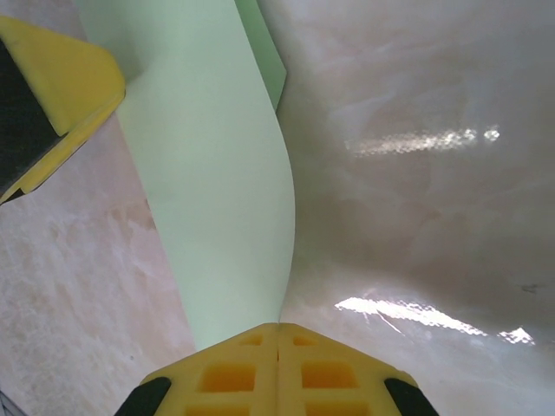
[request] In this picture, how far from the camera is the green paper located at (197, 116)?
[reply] 130 millimetres
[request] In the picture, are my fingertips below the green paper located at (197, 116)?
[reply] yes
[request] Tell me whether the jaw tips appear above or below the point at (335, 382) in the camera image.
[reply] above
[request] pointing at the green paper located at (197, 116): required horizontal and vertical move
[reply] left: 31 millimetres, up: 49 millimetres
